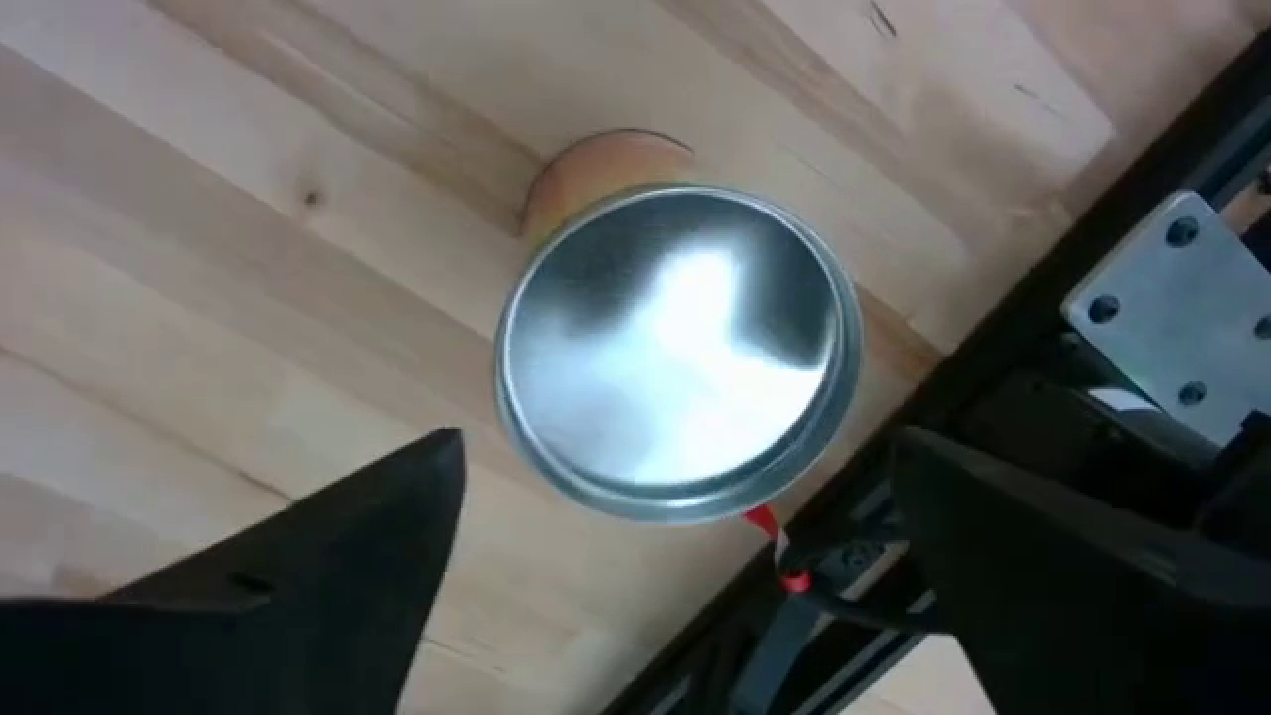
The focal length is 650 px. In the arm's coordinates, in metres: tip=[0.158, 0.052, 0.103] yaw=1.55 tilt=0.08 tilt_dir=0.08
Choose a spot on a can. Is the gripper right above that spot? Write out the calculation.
Can: at (678, 348)
Where the gripper would land: (682, 400)
Offset right in the image ≈ -0.001 m
Offset up in the image ≈ 0.011 m
Image right, in the arm's axes = (cos(yaw), sin(yaw)) = (cos(1.55), sin(1.55)) = (0.021, 1.000)
Image up, in the arm's axes = (-sin(yaw), cos(yaw)) = (-1.000, 0.021)
Move = offset right × image right + offset up × image up = -0.001 × (0.021, 1.000) + 0.011 × (-1.000, 0.021) = (-0.011, -0.001) m
New position = tip + move = (0.158, 0.052) + (-0.011, -0.001) = (0.147, 0.051) m
Length of the move = √((-0.011)² + (-0.001)²) = 0.011 m
Lined up (within 0.02 m)? 0.011 < 0.02, so yes
